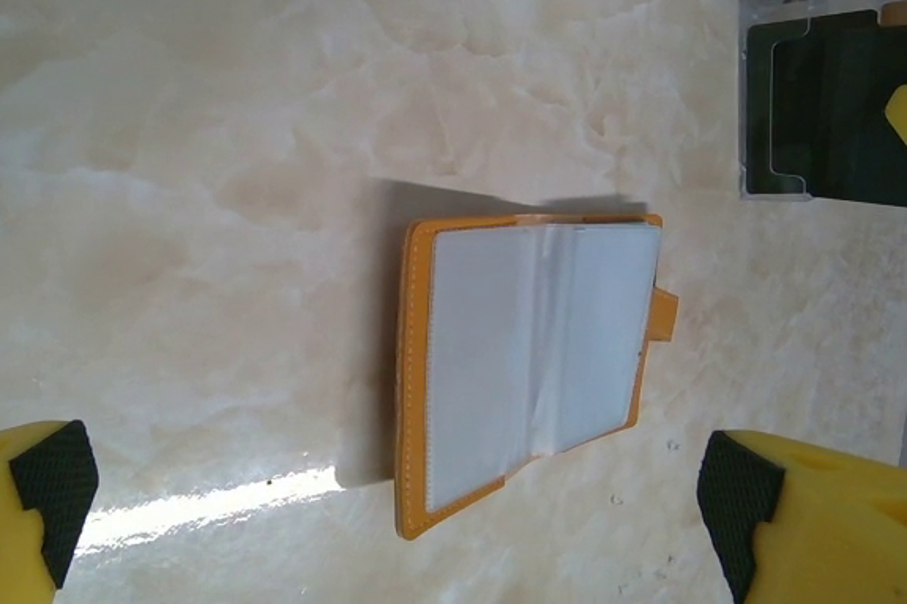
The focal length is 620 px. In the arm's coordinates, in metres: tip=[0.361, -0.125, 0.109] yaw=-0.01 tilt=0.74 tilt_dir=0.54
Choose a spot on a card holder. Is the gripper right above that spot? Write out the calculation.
Card holder: at (529, 360)
Going straight down, the gripper lands at: (181, 329)
Error right in the picture ≈ 0.126 m
Error up in the picture ≈ -0.028 m
Picture right, in the arm's axes = (cos(yaw), sin(yaw)) = (cos(-0.01), sin(-0.01)) = (1.000, -0.010)
Picture up, in the arm's axes = (-sin(yaw), cos(yaw)) = (0.010, 1.000)
Move = error right * picture right + error up * picture up = 0.126 * (1.000, -0.010) + (-0.028) * (0.010, 1.000) = (0.126, -0.029) m
Target = tip + move = (0.361, -0.125) + (0.126, -0.029) = (0.487, -0.154) m
Length of the move = sqrt(0.126^2 + (-0.029)^2) = 0.129 m
Lined up (within 0.02 m)? 0.129 >= 0.02, so no
